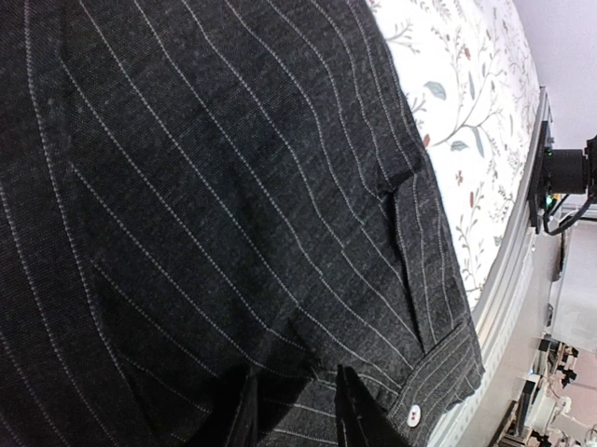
**Question:** When the small white button @ (413, 421) is dragged toward the photo's centre, which side of it leads, left or right?
**Answer:** left

**Question:** Suppose the image is cut down the middle and the two halves trade places. Would the small white button @ (413, 421) then sit in the left-hand half?
**Answer:** yes

